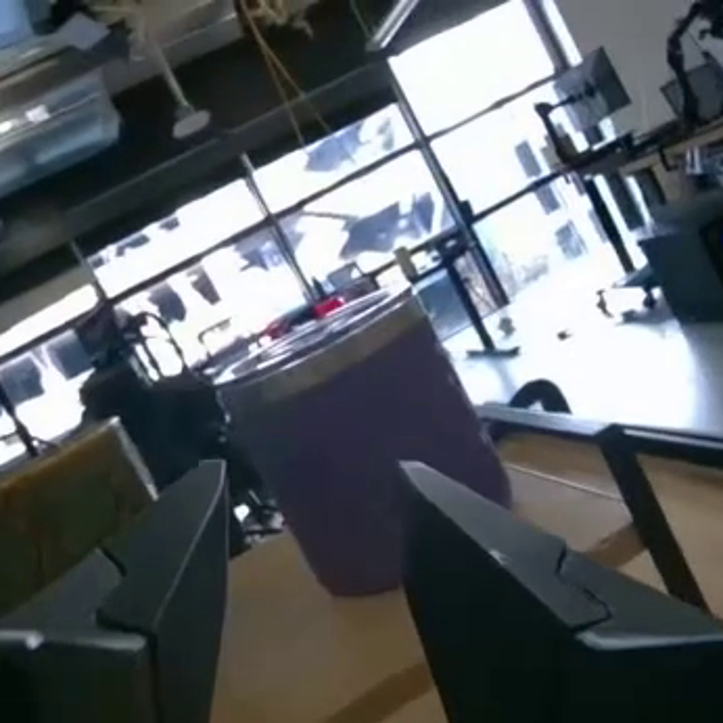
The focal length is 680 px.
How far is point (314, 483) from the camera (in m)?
0.279
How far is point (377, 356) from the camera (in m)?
0.267
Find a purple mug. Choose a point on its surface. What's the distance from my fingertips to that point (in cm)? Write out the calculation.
Where the fingertips would meet: at (329, 493), depth ~ 10.9 cm
Purple mug: at (360, 441), depth ~ 26.8 cm
Forward = object depth - fingertip depth = 26.8 - 10.9 = 15.9 cm
Right of the fingertips ~ 2.7 cm
Down from the fingertips ~ 0.7 cm
Total distance = sqrt(forward**2 + right**2 + down**2) = sqrt(15.9**2 + 2.7**2 + 0.7**2) = 16.1 cm
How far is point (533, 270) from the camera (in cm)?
487.3
